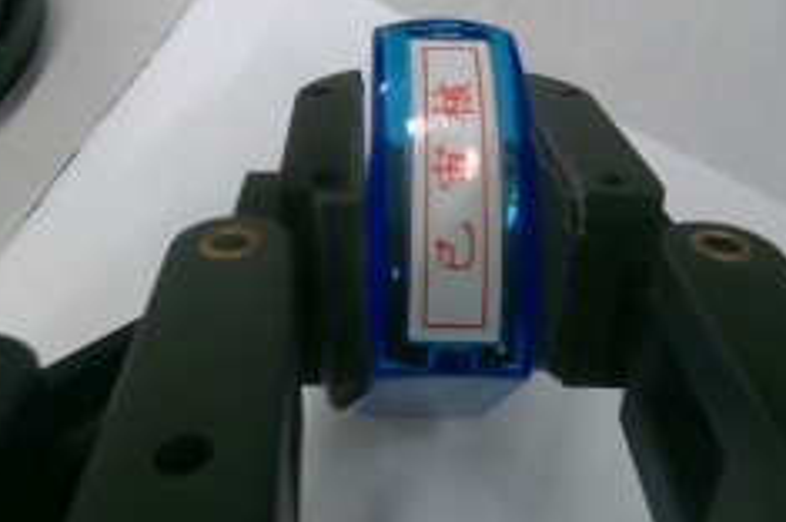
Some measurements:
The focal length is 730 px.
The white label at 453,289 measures 1.1 centimeters across.
